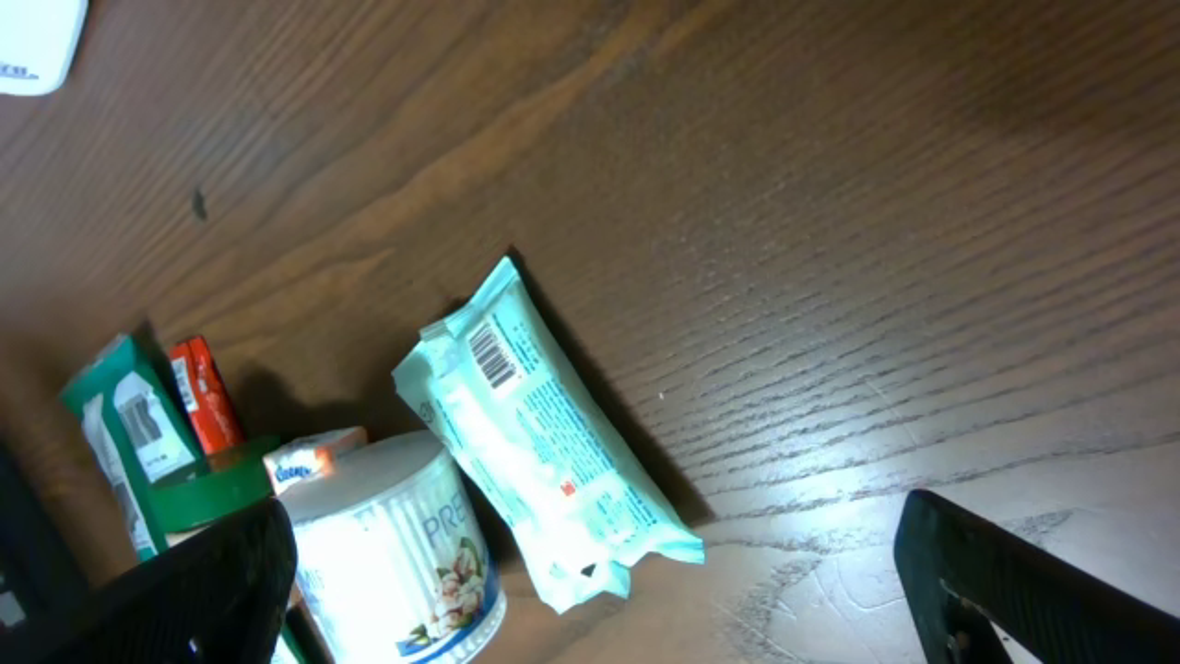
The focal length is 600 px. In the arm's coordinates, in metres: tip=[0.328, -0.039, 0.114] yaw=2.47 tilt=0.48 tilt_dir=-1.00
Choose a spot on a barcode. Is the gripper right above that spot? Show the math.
Barcode: pixel (498, 367)
Going straight down, the gripper lands at: (748, 340)
Error right in the image ~ -0.090 m
Error up in the image ~ -0.018 m
Image right, in the arm's axes = (cos(yaw), sin(yaw)) = (cos(2.47), sin(2.47)) = (-0.783, 0.622)
Image up, in the arm's axes = (-sin(yaw), cos(yaw)) = (-0.622, -0.783)
Move = error right * image right + error up * image up = -0.090 * (-0.783, 0.622) + (-0.018) * (-0.622, -0.783) = (0.082, -0.042) m
New position = tip + move = (0.328, -0.039) + (0.082, -0.042) = (0.410, -0.081) m
Length of the move = sqrt(0.082**2 + (-0.042)**2) = 0.092 m
Lined up (within 0.02 m)? 0.092 >= 0.02, so no
